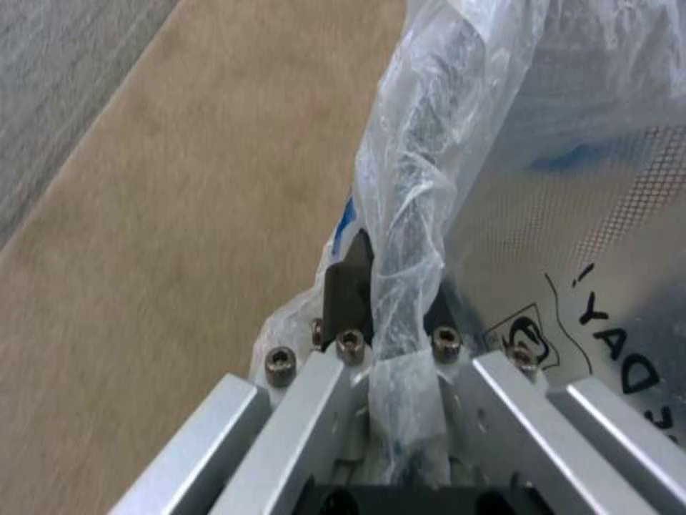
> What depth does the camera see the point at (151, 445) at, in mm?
Approximately 351 millimetres.
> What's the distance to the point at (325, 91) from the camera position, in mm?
Approximately 548 millimetres.
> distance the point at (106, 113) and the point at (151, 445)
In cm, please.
Approximately 34.4 centimetres.
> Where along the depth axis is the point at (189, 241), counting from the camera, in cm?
Approximately 43.0 centimetres.
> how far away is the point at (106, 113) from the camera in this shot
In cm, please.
Approximately 47.4 centimetres.
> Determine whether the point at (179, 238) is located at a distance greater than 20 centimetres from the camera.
Yes.
